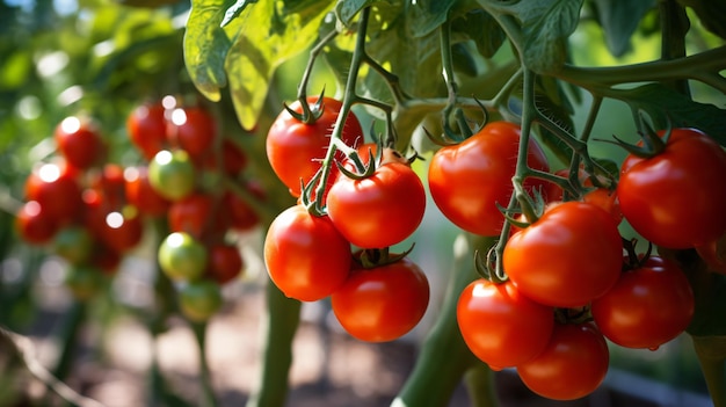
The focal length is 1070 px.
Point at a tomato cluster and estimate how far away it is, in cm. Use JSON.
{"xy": [599, 270], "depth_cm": 48.9}
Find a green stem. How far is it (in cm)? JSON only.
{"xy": [343, 109], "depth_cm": 54.9}
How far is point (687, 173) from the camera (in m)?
0.496
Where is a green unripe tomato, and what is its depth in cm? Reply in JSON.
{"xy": [172, 174], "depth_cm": 92.9}
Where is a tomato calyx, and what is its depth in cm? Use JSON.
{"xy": [378, 257], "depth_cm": 56.6}
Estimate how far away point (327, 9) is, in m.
0.641
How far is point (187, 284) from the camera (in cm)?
95.7
